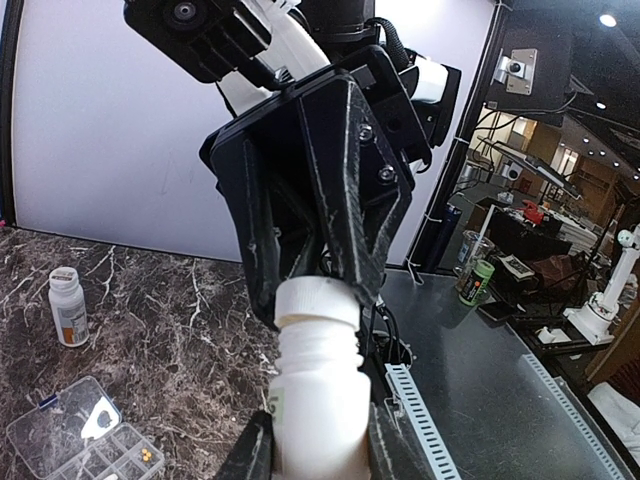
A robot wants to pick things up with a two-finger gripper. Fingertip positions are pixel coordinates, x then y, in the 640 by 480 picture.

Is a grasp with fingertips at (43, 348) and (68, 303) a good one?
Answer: No

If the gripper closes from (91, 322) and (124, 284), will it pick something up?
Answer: No

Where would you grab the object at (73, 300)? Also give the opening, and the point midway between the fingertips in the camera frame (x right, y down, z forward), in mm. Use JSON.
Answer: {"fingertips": [[41, 288], [89, 306]], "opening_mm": 83, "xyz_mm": [-317, 72, 357]}

